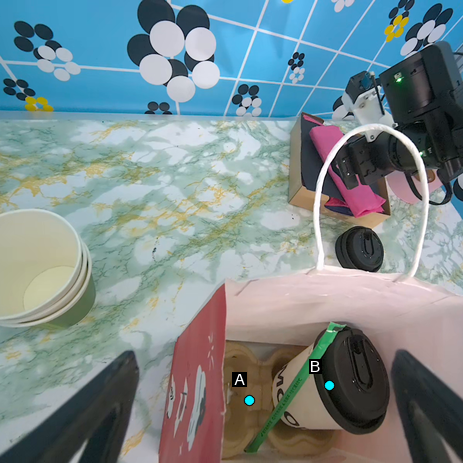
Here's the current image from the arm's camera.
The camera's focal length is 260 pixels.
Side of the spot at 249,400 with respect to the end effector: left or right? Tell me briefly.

The spot at 249,400 lies to the gripper's left.

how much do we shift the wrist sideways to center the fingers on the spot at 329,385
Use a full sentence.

To line the gripper up with the spot at 329,385, it needs to move 6.2 centimetres to the right.

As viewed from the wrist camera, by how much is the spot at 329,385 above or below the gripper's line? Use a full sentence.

In the gripper's frame, the spot at 329,385 sits relative to its pointing line, up or down, at 14.9 centimetres down.

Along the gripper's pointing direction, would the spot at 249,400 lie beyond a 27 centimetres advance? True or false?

False

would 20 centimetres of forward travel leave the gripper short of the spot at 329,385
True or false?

False

